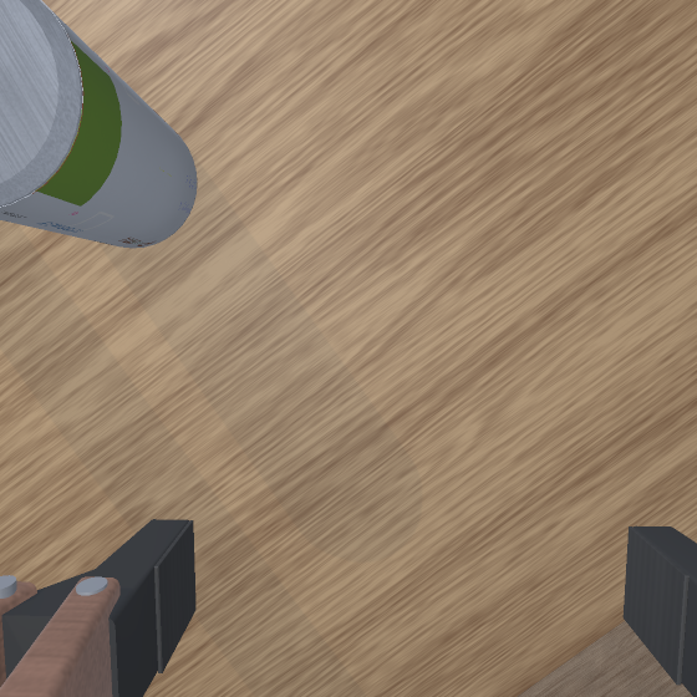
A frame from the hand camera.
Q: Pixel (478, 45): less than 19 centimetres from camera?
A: no
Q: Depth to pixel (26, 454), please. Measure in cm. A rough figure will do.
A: Estimated at 27 centimetres.
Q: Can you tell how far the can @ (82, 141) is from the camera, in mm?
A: It's roughly 150 millimetres from the lens.
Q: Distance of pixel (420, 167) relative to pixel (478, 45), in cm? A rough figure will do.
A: Around 7 centimetres.
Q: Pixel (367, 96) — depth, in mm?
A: Its depth is about 258 millimetres.
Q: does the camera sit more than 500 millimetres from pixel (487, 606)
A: no
